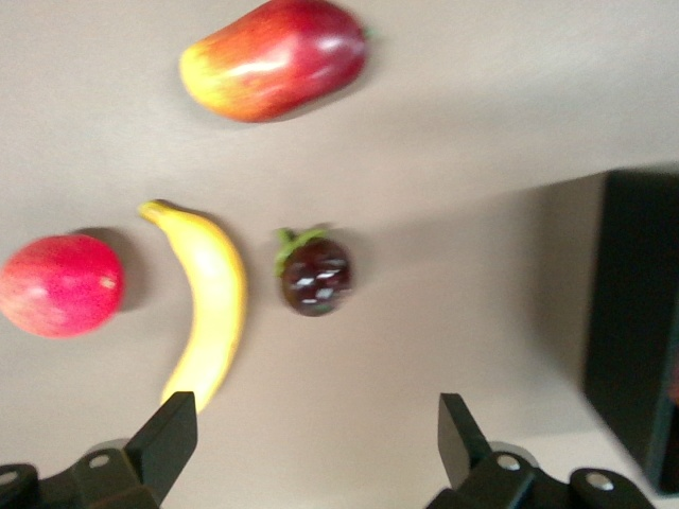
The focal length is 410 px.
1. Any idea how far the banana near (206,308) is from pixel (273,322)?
2.6 in
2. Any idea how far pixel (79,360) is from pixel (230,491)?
7.9 in
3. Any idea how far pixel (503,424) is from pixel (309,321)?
8.7 in
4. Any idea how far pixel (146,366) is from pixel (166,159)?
7.4 in
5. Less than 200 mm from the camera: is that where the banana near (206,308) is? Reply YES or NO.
NO
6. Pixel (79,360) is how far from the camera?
14.5 in
